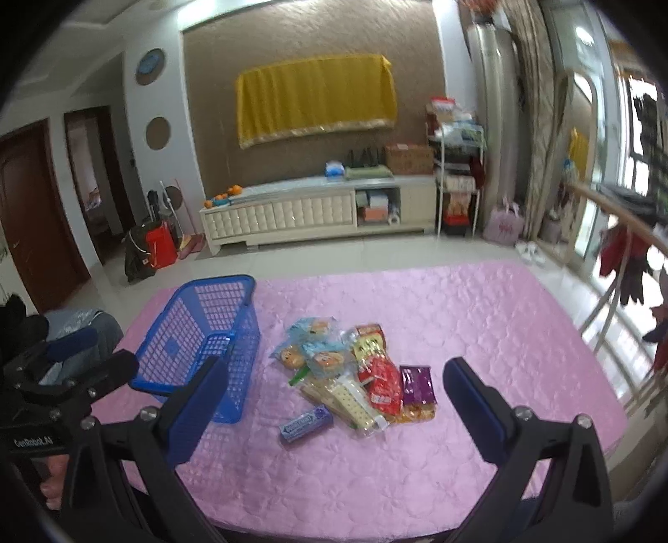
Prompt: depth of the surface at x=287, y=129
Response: 1.62 m.

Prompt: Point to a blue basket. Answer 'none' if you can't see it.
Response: x=200, y=334

